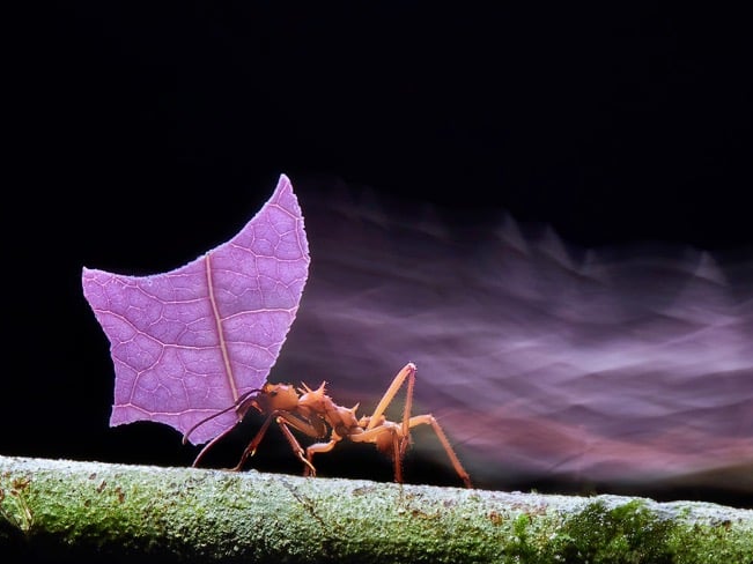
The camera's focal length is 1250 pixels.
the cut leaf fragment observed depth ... 7 cm
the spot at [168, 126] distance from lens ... 7 cm
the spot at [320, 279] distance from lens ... 7 cm
